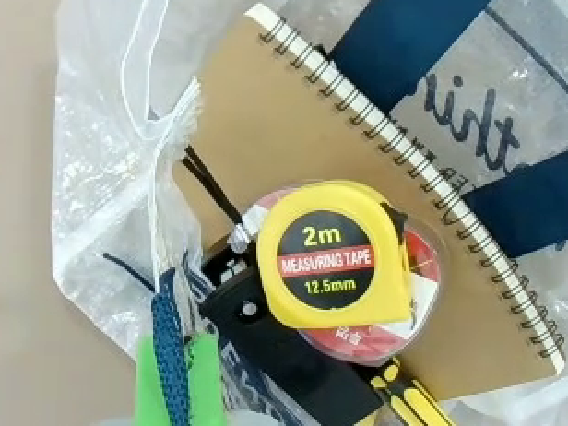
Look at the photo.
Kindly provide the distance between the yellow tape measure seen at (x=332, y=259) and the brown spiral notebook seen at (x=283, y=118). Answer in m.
0.055m
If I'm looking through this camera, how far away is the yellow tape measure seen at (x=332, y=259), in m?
0.220m
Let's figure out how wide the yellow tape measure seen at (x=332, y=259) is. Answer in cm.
5.0cm
